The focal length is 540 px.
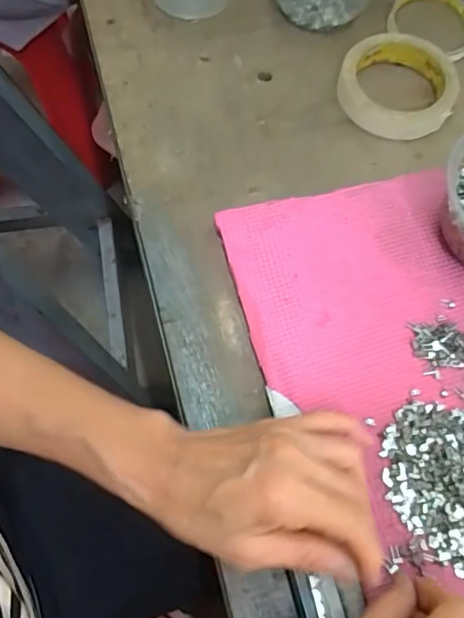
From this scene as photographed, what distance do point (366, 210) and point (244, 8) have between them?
24.1cm

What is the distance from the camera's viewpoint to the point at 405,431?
354mm

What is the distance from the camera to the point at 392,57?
49.7cm

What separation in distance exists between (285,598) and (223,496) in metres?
0.107

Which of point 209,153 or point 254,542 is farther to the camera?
point 209,153

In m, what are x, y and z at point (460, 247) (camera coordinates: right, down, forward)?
(0.163, -0.043, 0.391)

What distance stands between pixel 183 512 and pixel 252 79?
0.372m

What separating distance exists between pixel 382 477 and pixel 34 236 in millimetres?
1008

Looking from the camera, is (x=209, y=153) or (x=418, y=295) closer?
(x=418, y=295)

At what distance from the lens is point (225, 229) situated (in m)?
0.411

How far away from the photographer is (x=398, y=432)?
1.161ft

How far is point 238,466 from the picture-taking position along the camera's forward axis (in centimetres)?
27.6

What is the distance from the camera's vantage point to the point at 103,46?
493mm

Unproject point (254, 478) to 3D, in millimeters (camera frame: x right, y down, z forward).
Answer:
(11, 85, 267)

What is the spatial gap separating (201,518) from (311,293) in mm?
185

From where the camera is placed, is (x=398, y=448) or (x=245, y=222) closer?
(x=398, y=448)

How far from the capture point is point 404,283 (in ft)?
1.321

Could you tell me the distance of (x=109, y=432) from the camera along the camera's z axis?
0.300 metres

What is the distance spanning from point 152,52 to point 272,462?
38.3cm

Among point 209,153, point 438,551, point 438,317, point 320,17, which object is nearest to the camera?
point 438,551

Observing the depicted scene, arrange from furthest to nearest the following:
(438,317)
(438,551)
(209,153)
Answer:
(209,153), (438,317), (438,551)

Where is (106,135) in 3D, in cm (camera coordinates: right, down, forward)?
(-25.1, -34.5, 110.7)

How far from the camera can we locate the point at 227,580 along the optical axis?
1.077 feet
